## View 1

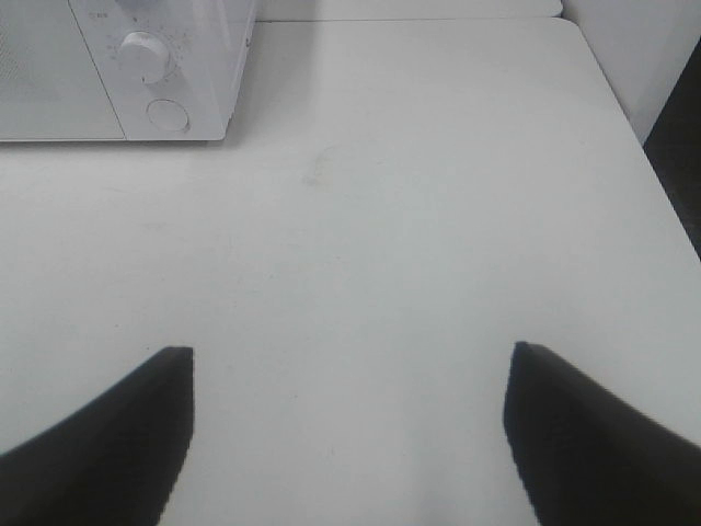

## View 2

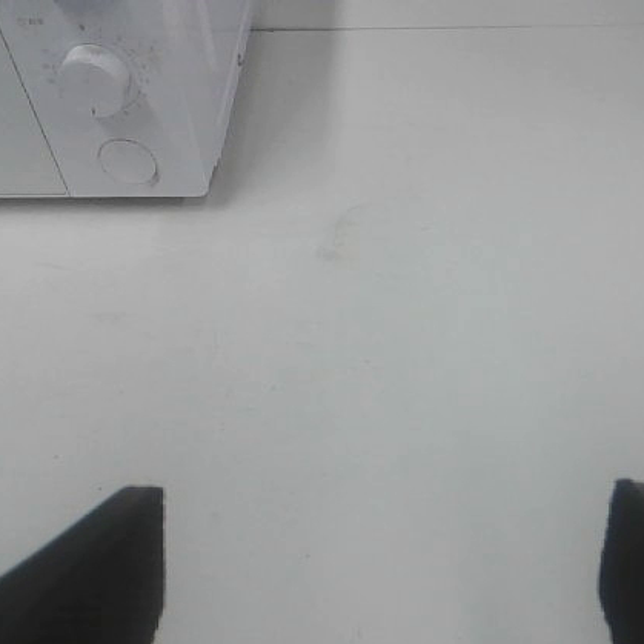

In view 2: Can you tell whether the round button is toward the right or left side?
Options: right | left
left
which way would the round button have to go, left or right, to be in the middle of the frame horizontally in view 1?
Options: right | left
right
